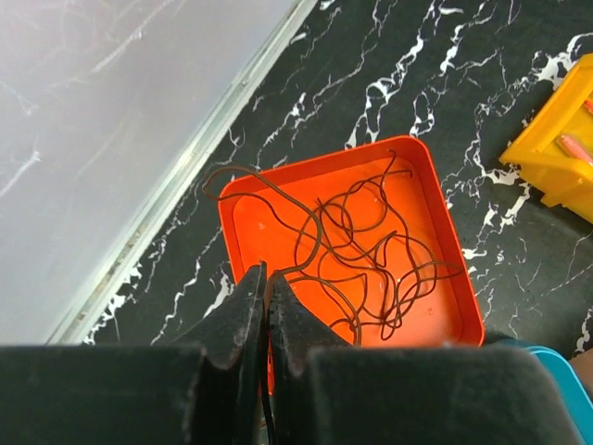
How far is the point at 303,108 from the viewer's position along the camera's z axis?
1.357ft

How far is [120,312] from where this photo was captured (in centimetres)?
39.8

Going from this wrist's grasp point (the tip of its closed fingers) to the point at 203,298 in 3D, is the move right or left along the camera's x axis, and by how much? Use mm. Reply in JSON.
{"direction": "left", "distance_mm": 80}

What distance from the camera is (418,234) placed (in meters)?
0.38

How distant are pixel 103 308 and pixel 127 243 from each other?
0.233 feet

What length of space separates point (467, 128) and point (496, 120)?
0.089ft

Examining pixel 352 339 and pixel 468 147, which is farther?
pixel 468 147

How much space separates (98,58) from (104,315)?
0.25 metres

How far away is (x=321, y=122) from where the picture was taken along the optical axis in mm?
409

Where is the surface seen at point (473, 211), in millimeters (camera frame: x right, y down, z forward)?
(163, -10, 379)

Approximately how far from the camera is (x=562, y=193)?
13.10 inches

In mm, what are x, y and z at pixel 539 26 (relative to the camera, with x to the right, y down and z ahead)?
(236, -191, 403)

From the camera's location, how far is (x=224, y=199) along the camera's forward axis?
354 millimetres

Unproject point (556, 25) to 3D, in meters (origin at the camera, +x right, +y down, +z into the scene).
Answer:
(0.251, -0.191, 0.401)

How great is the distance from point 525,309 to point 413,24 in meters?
0.29

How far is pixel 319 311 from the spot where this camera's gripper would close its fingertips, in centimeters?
23.6

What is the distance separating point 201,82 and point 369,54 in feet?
0.57

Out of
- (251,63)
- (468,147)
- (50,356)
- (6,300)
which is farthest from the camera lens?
(251,63)

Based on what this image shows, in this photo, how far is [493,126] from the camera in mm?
391

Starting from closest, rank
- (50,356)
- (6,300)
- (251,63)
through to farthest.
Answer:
(50,356) < (6,300) < (251,63)

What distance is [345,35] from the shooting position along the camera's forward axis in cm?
42.3

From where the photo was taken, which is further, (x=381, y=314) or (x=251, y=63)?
(x=251, y=63)

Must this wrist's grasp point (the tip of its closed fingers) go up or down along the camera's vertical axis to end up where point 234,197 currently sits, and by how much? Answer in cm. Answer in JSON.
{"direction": "up", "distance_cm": 4.3}

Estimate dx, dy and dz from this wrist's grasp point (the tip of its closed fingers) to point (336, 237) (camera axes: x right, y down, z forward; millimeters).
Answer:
(49, -5, 235)

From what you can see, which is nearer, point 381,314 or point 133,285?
point 381,314

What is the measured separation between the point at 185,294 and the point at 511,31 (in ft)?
1.35

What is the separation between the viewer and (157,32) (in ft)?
1.03
